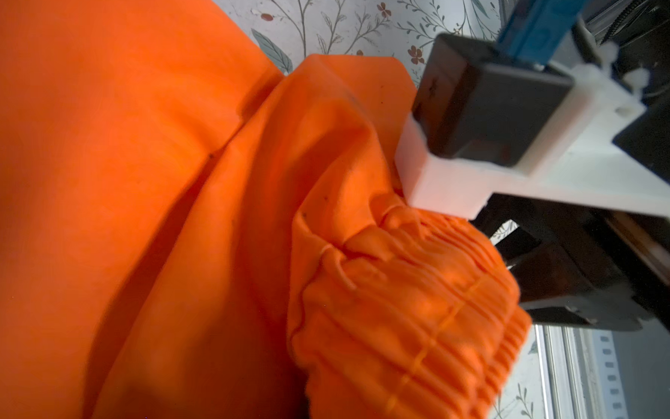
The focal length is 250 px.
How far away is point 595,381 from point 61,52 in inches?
16.41

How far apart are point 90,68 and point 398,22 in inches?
9.06

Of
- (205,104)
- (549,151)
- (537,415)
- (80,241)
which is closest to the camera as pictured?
(549,151)

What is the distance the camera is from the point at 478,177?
63 mm

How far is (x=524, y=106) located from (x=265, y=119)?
0.288 feet

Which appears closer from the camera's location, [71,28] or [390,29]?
[71,28]

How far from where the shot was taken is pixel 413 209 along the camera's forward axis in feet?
0.253

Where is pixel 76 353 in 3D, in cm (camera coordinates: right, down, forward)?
(-7.6, 4.0, 7.6)

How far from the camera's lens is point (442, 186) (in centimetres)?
6.8

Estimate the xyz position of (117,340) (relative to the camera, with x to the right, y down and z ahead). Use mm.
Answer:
(-69, 39, 81)

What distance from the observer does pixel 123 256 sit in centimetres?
8.5

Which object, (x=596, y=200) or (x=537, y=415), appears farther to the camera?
(x=537, y=415)

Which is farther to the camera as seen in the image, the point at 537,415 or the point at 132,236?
the point at 537,415

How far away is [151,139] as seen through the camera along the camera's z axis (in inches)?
3.70

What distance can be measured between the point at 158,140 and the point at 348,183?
0.241 ft

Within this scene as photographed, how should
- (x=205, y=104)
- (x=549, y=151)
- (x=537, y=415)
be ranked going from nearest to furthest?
(x=549, y=151)
(x=205, y=104)
(x=537, y=415)

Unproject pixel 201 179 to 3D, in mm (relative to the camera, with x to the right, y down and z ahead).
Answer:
(-52, -11, 100)

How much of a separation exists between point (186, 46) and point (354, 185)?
0.086 metres

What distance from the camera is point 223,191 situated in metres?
0.093

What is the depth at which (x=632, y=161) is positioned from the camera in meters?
0.073

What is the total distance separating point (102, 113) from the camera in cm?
8.9

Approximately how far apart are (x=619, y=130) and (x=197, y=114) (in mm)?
137

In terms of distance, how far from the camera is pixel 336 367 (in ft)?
0.204
